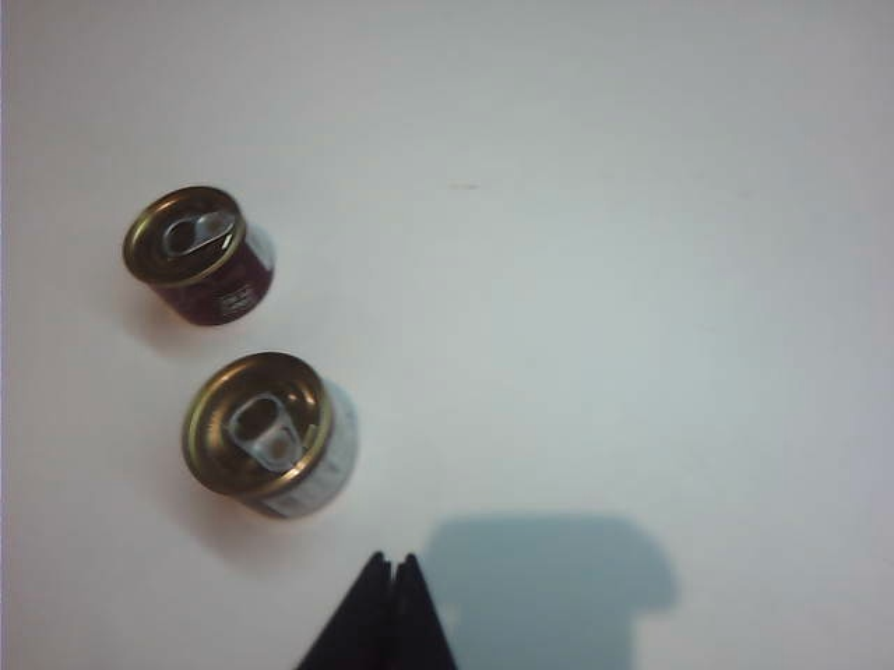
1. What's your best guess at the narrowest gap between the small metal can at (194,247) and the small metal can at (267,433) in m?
0.048
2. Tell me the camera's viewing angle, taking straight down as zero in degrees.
31
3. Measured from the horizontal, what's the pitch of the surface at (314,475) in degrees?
90
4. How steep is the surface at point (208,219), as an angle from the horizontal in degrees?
0
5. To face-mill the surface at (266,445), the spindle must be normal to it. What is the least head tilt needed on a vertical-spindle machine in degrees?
4
